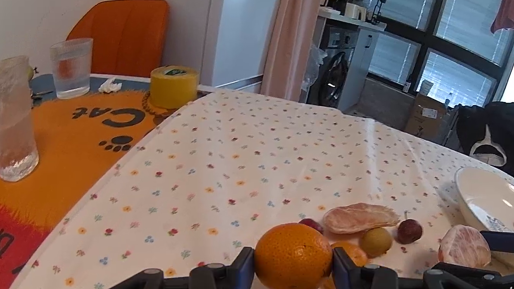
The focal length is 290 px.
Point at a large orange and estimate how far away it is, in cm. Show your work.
Location: (292, 254)
Endpoints: (254, 258), (331, 258)
Size in pixels = 331 - 254 = 77 px
True size ≈ 3.8 cm
Depth = focal length * true size / size in pixels = 290 * 3.8 / 77 = 14.3 cm
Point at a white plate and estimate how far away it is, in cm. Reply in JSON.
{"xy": [492, 203], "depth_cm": 36.8}
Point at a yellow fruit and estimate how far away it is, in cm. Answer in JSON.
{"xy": [376, 241], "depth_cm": 24.2}
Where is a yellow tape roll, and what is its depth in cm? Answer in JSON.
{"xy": [173, 84], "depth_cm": 39.2}
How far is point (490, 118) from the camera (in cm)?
103.9
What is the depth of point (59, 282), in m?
0.148
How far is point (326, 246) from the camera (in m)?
0.142
